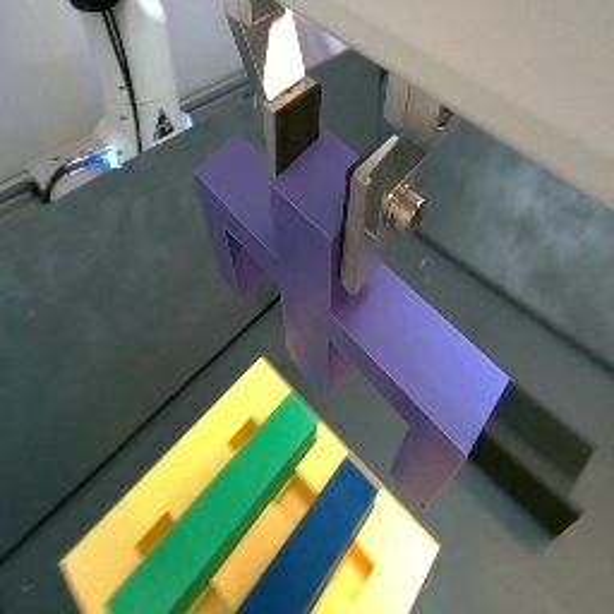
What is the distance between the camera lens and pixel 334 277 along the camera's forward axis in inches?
5.44

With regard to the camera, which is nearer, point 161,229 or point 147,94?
point 161,229

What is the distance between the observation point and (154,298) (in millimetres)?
444

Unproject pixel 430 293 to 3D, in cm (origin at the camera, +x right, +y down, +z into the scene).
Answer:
(20.1, -1.8, 57.7)

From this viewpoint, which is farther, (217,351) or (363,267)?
(217,351)

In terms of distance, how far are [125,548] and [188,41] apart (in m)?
0.88

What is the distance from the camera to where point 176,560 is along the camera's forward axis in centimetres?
29.3

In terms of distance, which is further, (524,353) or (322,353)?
(524,353)

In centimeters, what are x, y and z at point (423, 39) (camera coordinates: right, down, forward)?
(2.2, -3.5, 6.5)

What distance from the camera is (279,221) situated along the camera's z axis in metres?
0.14

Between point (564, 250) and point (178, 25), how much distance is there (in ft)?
2.86

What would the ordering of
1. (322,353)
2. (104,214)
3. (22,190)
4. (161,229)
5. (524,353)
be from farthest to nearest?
(22,190) → (524,353) → (161,229) → (104,214) → (322,353)

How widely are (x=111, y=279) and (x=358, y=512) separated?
0.32 meters

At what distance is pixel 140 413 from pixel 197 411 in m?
0.07

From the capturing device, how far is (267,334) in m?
0.52

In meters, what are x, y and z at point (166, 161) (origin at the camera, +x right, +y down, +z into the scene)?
(-0.163, -0.136, 0.459)

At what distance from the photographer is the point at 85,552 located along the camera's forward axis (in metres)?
0.32

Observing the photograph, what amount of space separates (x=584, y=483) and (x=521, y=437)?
0.07 meters

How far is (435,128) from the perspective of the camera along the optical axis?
0.10m

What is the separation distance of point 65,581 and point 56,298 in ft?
0.68

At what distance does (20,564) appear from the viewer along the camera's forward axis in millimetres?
357

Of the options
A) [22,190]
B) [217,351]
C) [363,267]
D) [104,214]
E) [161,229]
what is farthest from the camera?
[22,190]

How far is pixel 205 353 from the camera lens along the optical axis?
0.48m
